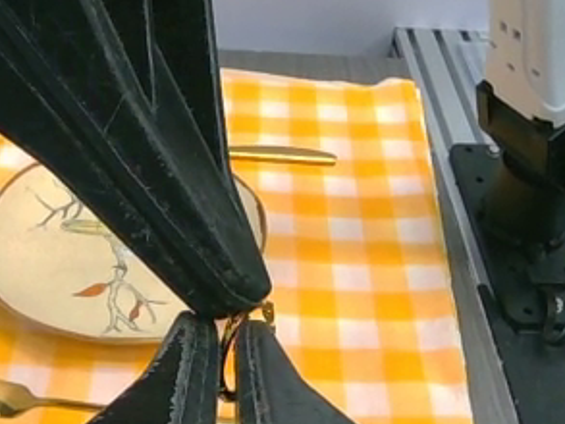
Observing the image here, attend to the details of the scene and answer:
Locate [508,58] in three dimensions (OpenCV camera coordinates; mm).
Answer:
(134, -91, 460)

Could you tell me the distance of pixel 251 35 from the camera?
0.806m

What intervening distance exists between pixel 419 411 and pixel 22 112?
388 millimetres

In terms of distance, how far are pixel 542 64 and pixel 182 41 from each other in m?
0.327

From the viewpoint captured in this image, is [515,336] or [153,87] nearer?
[153,87]

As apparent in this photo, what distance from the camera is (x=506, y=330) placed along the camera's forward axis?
1.711 feet

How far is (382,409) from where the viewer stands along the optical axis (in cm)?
45.9

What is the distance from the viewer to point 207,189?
0.137 m

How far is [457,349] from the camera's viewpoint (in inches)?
19.58

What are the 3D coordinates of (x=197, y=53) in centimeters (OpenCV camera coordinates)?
(-1.8, -3.4, 16.1)

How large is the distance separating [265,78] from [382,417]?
37.5 cm

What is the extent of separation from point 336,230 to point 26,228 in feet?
0.745

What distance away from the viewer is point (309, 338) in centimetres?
49.5

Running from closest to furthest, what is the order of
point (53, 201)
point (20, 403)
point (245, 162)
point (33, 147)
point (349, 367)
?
point (33, 147), point (20, 403), point (349, 367), point (53, 201), point (245, 162)

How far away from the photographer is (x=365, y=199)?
0.602 metres

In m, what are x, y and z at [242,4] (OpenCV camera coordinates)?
(-0.042, -0.212, 0.782)

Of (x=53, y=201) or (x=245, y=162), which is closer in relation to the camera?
(x=53, y=201)

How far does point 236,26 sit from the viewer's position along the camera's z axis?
79.7cm

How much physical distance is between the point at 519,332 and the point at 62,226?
0.328 metres

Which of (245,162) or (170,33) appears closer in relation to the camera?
(170,33)

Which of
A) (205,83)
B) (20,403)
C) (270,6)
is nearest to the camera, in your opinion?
(205,83)

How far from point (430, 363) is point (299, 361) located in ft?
0.277

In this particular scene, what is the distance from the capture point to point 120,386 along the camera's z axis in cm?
45.2
